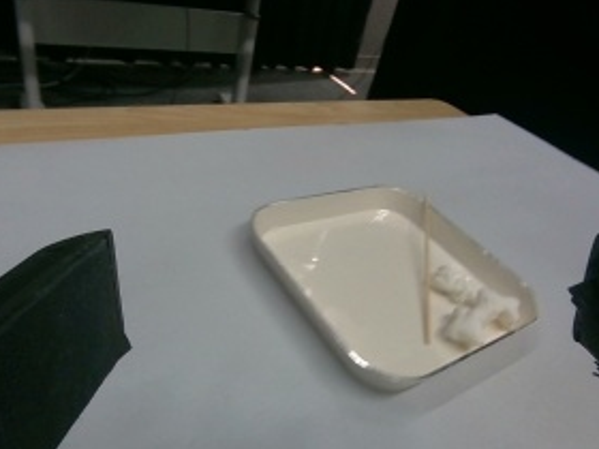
Q1. depth from camera for the thin wooden skewer at (426,272)
A1. 314 mm.

Q2. Judging by depth only, is the surface at (225,242) nearer to the viewer than the surface at (548,97)?
A2. Yes.

Q3. What's the range from the camera to the surface at (200,195)?
A3. 335 mm.

Q4. In the actual world, the surface at (93,114) is how far from the thin wooden skewer at (426,272)?
A4. 333 mm.

